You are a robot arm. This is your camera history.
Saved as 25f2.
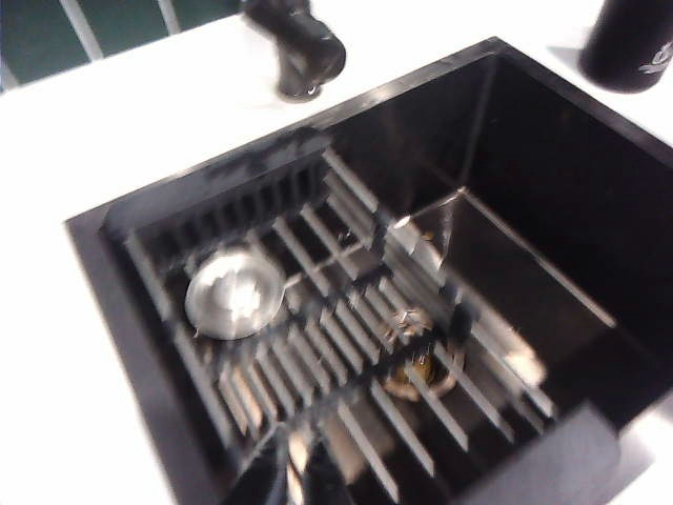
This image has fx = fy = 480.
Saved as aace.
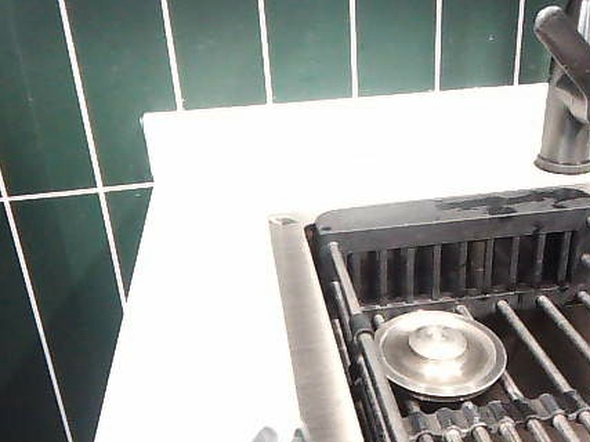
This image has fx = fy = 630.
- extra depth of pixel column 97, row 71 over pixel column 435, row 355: 13.3 cm.
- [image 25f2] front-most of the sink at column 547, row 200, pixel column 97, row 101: Pixel column 97, row 101.
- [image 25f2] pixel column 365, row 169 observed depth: 54.3 cm.
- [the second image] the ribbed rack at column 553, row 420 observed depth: 35.9 cm.
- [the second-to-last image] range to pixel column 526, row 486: 27.4 cm.
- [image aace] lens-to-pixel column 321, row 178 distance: 54.2 cm.
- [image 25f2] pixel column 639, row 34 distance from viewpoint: 44.2 cm.
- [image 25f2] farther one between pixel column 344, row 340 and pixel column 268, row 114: Pixel column 268, row 114.
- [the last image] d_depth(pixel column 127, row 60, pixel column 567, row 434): 17.8 cm.
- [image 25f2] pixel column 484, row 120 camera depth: 58.9 cm.
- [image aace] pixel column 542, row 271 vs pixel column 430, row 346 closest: Pixel column 430, row 346.
